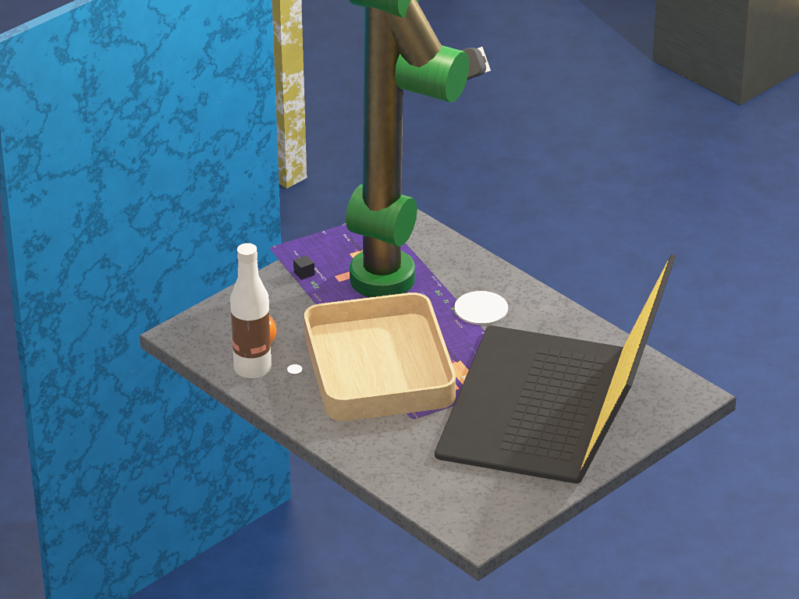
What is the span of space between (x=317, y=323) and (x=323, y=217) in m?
1.834

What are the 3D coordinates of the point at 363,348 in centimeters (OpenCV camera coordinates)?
(-5.8, 7.8, 445.4)

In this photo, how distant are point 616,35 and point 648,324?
2.880 meters

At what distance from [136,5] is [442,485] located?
40.09 inches

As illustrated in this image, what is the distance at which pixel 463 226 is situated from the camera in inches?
247.60

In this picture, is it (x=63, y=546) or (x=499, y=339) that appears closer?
(x=499, y=339)

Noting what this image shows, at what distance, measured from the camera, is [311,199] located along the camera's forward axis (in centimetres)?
638.0

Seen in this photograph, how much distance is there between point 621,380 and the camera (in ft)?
13.668

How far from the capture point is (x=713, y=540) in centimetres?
542.9

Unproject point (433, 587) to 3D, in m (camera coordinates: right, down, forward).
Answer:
(0.065, 0.554, 5.326)

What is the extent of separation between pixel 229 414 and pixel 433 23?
1.992 m

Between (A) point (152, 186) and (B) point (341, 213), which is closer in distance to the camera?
(A) point (152, 186)

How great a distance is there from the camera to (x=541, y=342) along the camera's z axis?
4.448m

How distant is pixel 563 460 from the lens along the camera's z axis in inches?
165.87

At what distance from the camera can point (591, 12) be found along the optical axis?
23.095 ft

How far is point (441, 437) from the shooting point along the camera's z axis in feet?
13.970

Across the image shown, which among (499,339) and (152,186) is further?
(152,186)
